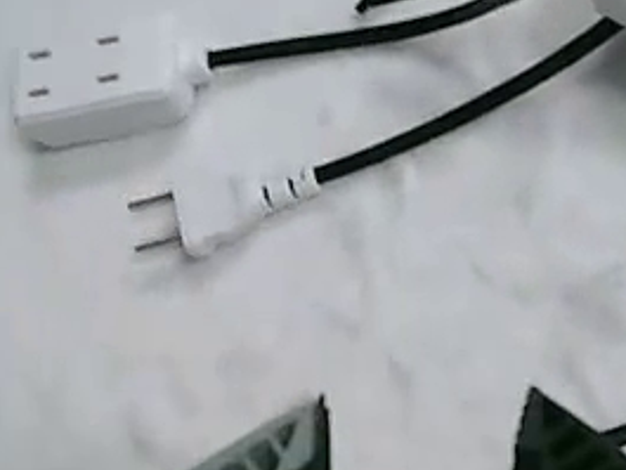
Operator: depth of the lone socket seen at [112, 83]
Round it. Say it as you would aloud. If it isn't there, say NOT_FOUND.
Robot: Thirty centimetres.
Operator: how far the point at [265, 388] from the point at [346, 298]
Round it. Say it as you would aloud.
Robot: Three centimetres.
